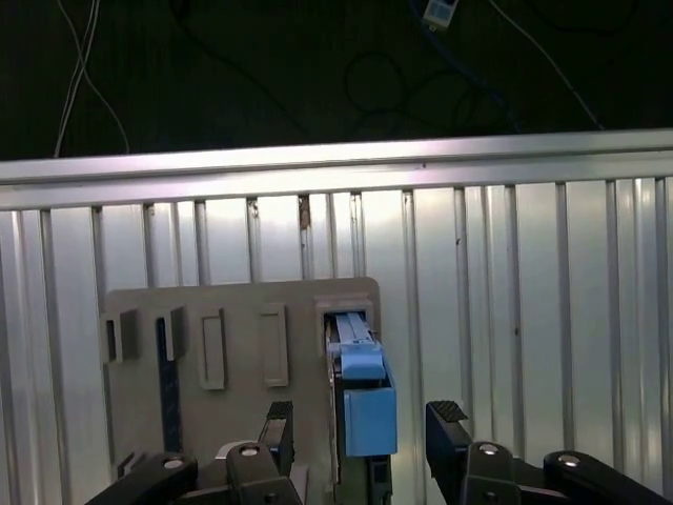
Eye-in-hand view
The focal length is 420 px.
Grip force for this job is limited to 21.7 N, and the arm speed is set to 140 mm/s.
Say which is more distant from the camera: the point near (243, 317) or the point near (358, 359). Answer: point near (243, 317)
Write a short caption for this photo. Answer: Gripper over a blue part in a grey holder
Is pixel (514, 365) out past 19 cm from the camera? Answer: yes
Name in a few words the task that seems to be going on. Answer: Picking up or placing a part
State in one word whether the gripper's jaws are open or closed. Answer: Open
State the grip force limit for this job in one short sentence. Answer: The grip force limit is 21.7 N.
